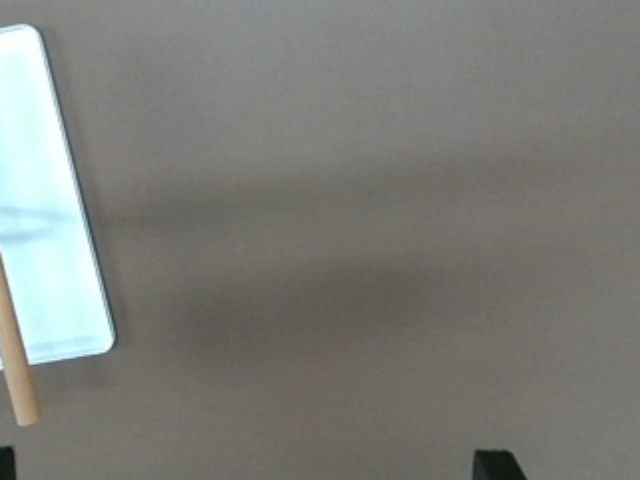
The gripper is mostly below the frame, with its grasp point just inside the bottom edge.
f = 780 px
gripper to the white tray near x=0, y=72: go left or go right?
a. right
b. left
b
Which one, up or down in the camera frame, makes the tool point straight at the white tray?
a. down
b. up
b
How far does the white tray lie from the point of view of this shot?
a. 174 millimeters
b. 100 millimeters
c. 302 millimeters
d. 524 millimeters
d
